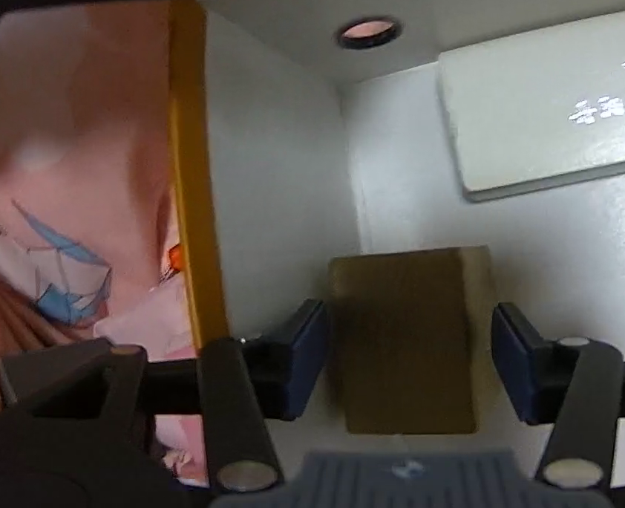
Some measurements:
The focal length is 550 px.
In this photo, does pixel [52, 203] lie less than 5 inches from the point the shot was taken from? no
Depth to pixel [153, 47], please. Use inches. around 9.3 inches
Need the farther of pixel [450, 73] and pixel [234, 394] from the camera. pixel [450, 73]
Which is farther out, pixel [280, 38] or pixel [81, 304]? pixel [81, 304]
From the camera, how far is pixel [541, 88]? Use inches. around 7.7 inches
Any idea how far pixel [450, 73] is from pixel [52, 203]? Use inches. around 7.9 inches
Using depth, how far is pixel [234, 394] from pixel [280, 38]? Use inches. around 5.1 inches
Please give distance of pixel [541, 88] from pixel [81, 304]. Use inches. around 10.0 inches
